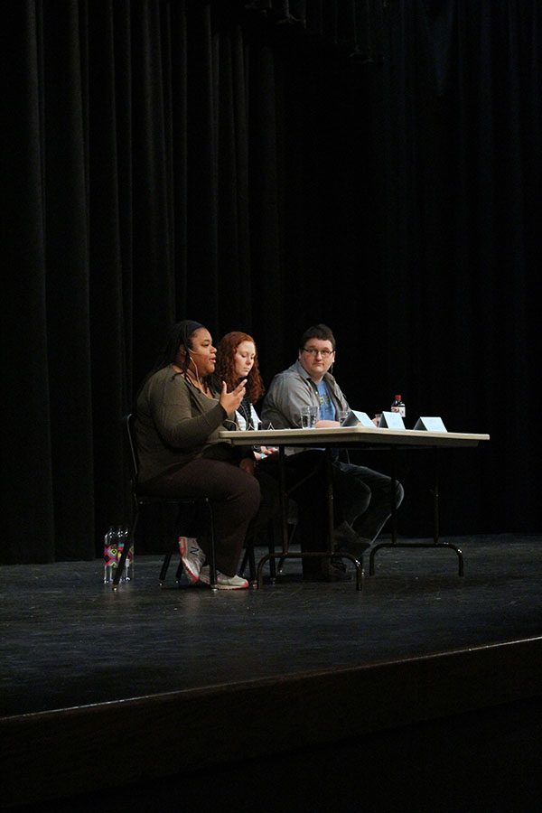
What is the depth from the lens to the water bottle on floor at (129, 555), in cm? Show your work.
Edges: (125, 528), (125, 583)
Real size parallel to the image plane ≈ 19.9 cm
Apparent size = 583 - 528 = 55 px
Focal length ≈ 2360 px
Depth = focal length · real size / apparent size = 2360 · 19.9 / 55 = 853.9 cm
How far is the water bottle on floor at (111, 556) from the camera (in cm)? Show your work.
Edges: (111, 528), (110, 584)
Real size parallel to the image plane ≈ 19.9 cm
Apparent size = √((111 - 110)² + (584 - 528)²) = 56 px
Depth = focal length · real size / apparent size = 2360 · 19.9 / 56 = 838.6 cm
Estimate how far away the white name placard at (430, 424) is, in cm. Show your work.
Edges: (413, 427), (446, 428)
Real size parallel to the image plane ≈ 11.4 cm
Apparent size = √((446 - 413)² + (428 - 427)²) = 33 px
Depth = focal length · real size / apparent size = 2360 · 11.4 / 33 = 815.3 cm
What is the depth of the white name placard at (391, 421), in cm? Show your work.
Edges: (380, 423), (404, 423)
Real size parallel to the image plane ≈ 8.3 cm
Apparent size = 404 - 380 = 24 px
Depth = focal length · real size / apparent size = 2360 · 8.3 / 24 = 816.2 cm
